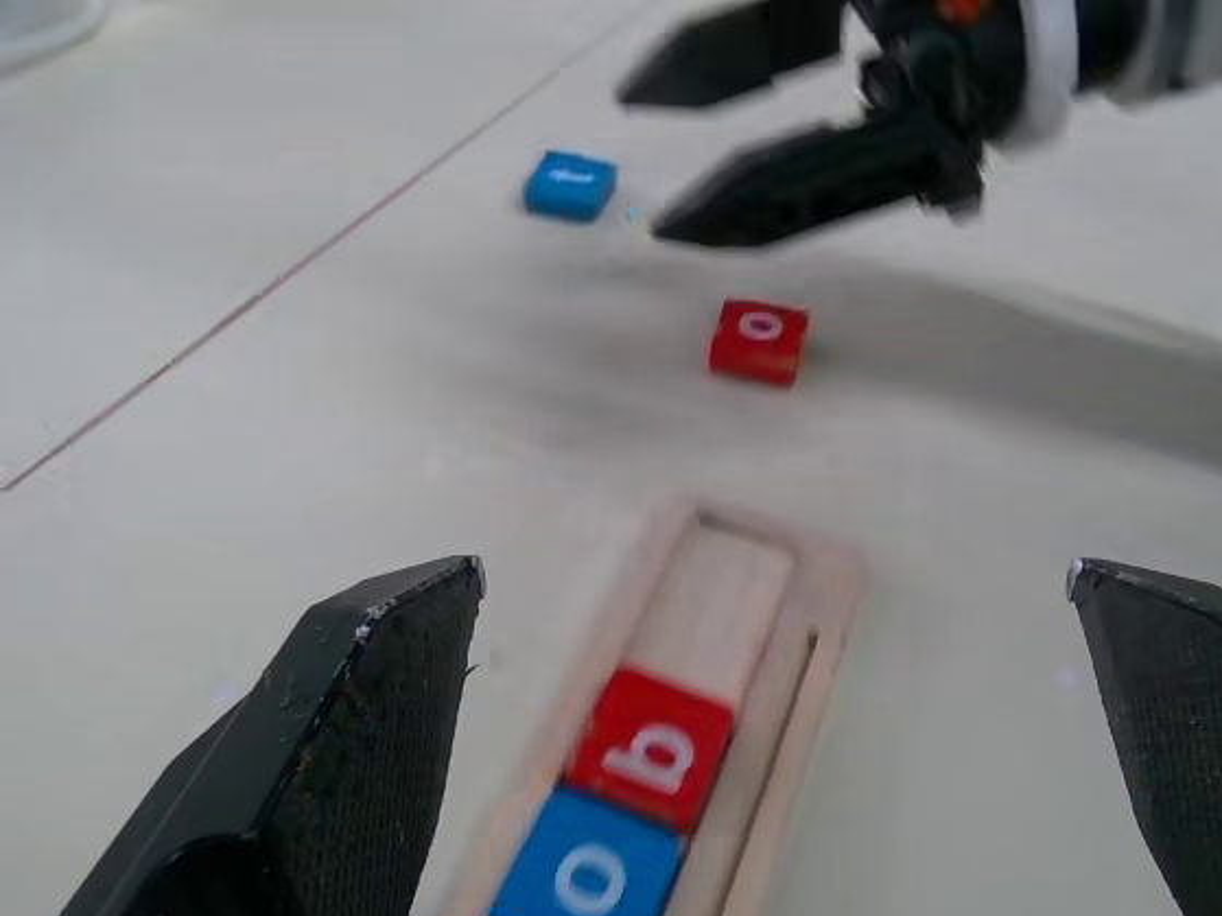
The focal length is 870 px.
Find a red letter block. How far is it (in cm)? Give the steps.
Location: (759, 335)
Edges: (717, 332), (800, 350)
Size in pixels = √((800 - 717)² + (350 - 332)²) = 85 px
Physical size ≈ 2.8 cm
Depth = focal length × physical size / size in pixels = 870 × 2.8 / 85 = 28.7 cm
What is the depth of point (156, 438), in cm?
25.1
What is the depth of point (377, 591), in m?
0.081
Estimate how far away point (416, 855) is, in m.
0.081
